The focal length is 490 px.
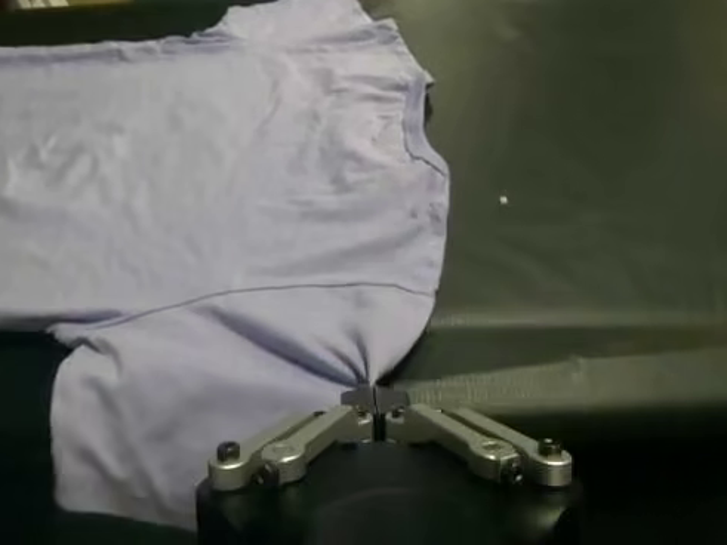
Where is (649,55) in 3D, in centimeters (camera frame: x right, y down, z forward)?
(26.9, -20.4, 46.6)

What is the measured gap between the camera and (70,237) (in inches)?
13.10

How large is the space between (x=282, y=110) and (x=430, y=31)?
199 mm

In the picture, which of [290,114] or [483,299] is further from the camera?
[290,114]

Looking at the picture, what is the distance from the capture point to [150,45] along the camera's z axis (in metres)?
0.521

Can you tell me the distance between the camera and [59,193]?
0.366 metres

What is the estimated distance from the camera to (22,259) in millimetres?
321

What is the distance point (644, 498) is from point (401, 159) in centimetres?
26.4

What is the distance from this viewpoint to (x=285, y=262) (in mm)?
307

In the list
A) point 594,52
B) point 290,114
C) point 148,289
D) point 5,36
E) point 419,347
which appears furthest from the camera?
point 5,36

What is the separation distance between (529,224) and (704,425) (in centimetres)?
14.8

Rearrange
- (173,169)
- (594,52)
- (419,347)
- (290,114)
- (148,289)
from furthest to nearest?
(594,52) > (290,114) > (173,169) > (148,289) > (419,347)

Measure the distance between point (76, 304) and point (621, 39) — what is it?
0.535m

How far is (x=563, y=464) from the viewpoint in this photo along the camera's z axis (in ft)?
0.482

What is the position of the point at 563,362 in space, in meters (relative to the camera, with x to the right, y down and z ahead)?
(0.105, 0.047, 0.258)

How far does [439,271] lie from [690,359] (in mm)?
140

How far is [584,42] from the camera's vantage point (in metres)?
0.490

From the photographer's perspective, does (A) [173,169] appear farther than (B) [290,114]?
No

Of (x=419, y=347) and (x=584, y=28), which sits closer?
(x=419, y=347)

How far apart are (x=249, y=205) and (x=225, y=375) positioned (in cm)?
13.7

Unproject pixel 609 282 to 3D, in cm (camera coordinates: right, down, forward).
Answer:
(14.6, 0.6, 29.3)

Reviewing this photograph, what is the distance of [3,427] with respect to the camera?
24.6 centimetres

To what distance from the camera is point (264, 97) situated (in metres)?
0.446
